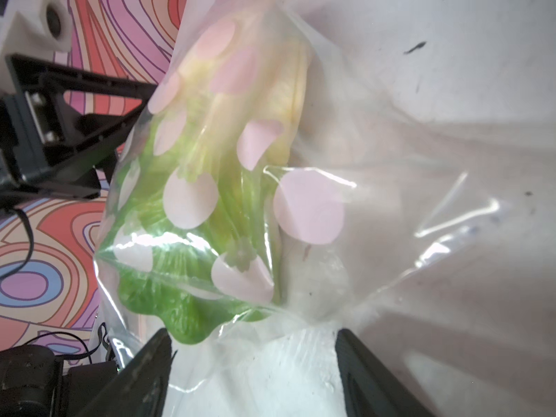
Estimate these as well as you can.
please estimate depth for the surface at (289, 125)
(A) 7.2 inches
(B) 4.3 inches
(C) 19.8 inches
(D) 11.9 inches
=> B
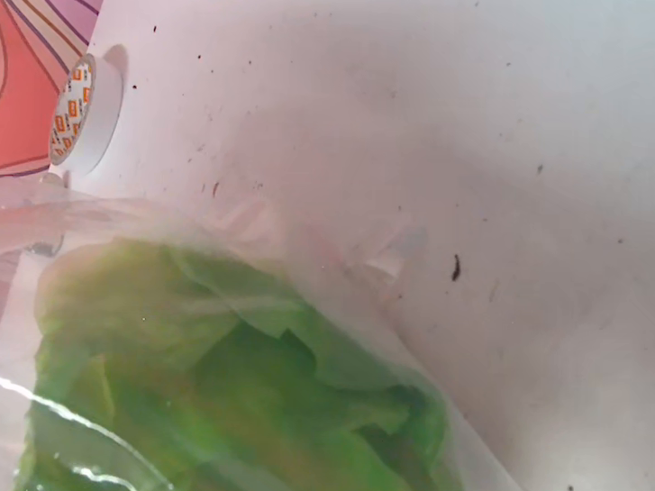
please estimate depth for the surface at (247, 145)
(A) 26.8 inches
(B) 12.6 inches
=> B
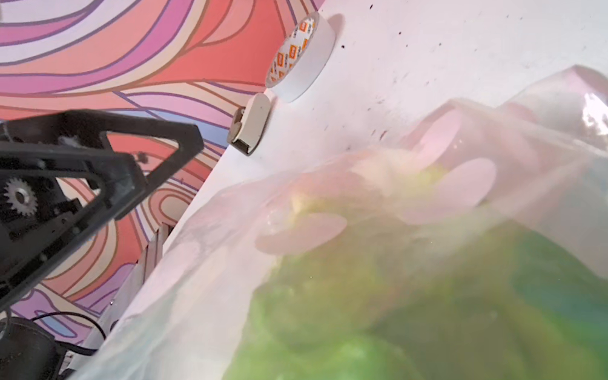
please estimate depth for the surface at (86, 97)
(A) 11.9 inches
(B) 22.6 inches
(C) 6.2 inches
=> B
